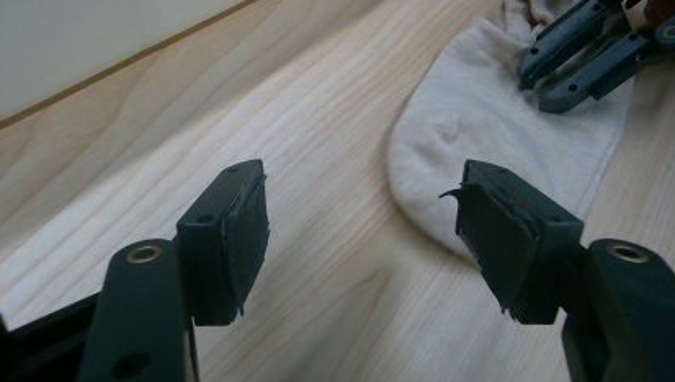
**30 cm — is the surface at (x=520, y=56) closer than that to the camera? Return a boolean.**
True

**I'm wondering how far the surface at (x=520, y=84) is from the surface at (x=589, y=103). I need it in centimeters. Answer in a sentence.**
The straight-line distance between the surface at (x=589, y=103) and the surface at (x=520, y=84) is 4.2 cm.

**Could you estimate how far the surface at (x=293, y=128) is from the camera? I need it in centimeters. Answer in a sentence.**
The surface at (x=293, y=128) lies at roughly 14.6 cm from the camera.

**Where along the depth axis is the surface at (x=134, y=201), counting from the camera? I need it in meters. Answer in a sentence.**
The depth of the surface at (x=134, y=201) is 0.121 m.

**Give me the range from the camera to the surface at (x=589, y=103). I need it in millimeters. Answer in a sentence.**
The surface at (x=589, y=103) sits 176 mm from the camera.

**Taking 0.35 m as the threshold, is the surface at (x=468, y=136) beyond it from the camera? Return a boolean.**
False

